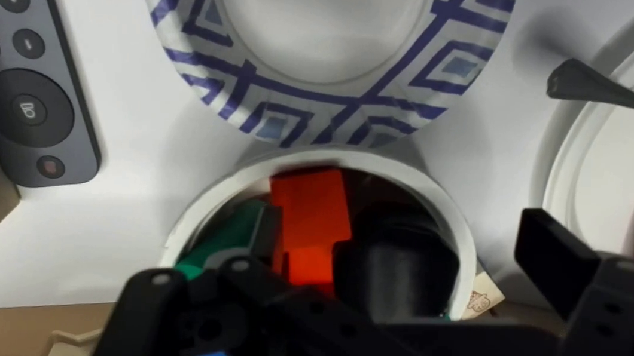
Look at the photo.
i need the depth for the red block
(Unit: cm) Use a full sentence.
The scene depth at the red block is 18 cm.
